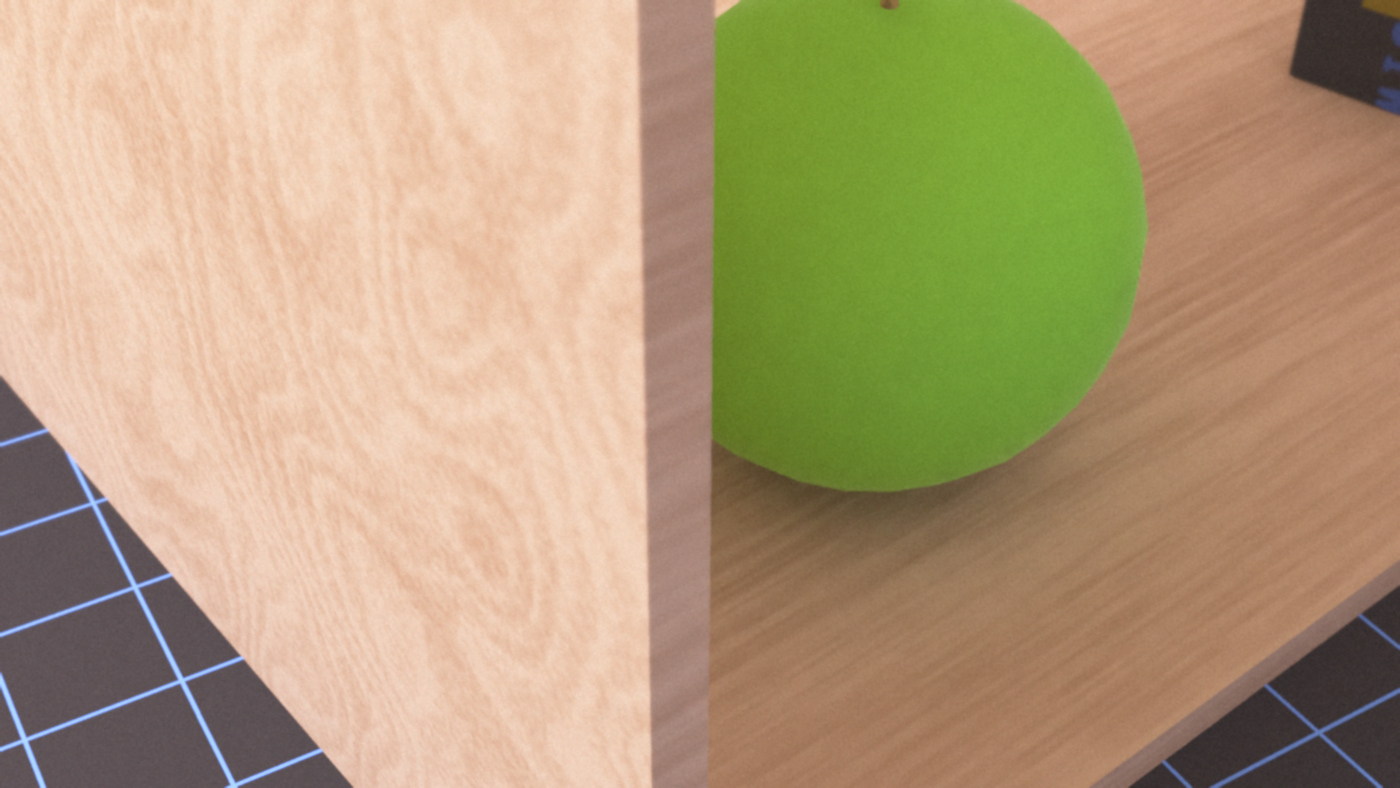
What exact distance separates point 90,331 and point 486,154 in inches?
5.17

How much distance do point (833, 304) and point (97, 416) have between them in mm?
112

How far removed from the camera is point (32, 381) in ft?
0.971

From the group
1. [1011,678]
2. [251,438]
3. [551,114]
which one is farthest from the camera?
[1011,678]

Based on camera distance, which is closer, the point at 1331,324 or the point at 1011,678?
the point at 1011,678

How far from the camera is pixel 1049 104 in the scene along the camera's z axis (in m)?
0.242

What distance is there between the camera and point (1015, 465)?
284 millimetres

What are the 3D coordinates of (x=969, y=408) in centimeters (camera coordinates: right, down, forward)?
(3.5, 0.2, 24.4)

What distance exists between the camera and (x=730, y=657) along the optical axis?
0.252 m

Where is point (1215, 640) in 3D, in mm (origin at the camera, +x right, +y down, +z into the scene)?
(71, 34, 255)

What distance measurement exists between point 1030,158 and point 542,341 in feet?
0.350

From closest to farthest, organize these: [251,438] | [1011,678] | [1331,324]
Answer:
[251,438] < [1011,678] < [1331,324]

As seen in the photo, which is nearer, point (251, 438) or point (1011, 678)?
point (251, 438)

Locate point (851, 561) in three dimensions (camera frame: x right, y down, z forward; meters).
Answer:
(0.022, 0.024, 0.267)

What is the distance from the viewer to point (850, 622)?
257 mm

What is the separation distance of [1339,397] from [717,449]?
3.97 inches

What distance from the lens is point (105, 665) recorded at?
26.0cm

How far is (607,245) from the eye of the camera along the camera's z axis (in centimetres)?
13.5

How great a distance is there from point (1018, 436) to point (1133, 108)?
0.141 meters

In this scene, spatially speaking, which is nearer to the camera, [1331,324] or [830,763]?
[830,763]

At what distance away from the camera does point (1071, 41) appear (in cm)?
39.6

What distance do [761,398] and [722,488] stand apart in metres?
0.037

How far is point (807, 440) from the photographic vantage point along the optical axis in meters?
0.250
